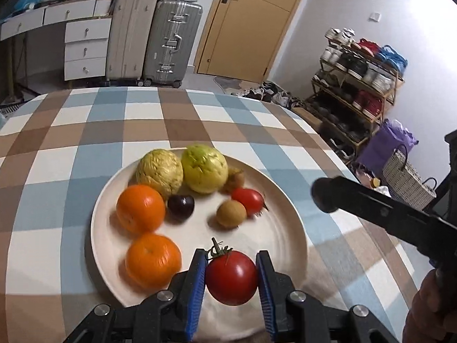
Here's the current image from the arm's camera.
(1) The beige plate seen at (278, 231) stays put; if you carried the purple bag seen at (392, 134) there, would you move it right or left across the image? Format: JSON
Solution: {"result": "left"}
(2) With respect to the purple bag seen at (392, 134), where is the beige plate seen at (278, 231) in depth from the camera: closer or farther? Format: JSON
Solution: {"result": "closer"}
(3) The small round yellow-brown fruit seen at (232, 213) is the target. Does the purple bag seen at (392, 134) need to go farther from the camera or closer to it to reach it? Answer with one word. Format: JSON
Solution: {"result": "closer"}
(4) From the camera's view, to reach the purple bag seen at (392, 134), which way must the tomato seen at (251, 198) travel horizontally? Format: JSON
Solution: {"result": "right"}
